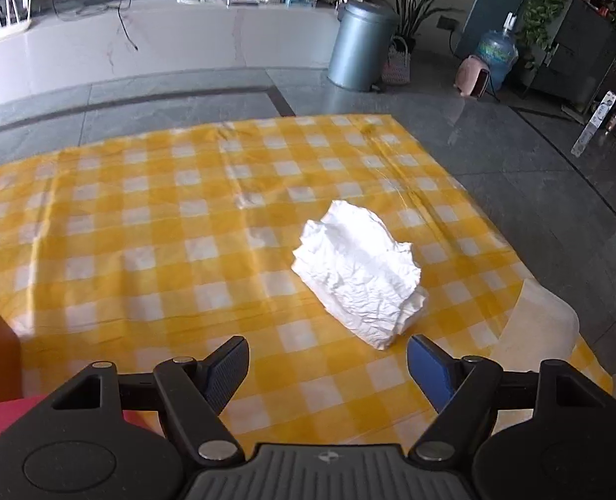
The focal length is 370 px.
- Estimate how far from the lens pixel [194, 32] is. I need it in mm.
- Around 1300 millimeters
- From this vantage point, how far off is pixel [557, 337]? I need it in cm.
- Around 23.3 centimeters
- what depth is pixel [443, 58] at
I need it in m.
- Around 2.117 meters
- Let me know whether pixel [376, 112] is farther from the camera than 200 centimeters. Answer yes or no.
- No
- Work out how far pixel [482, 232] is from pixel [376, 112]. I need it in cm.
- Around 117.6 centimeters
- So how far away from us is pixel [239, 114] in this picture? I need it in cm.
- Around 126.9 centimeters
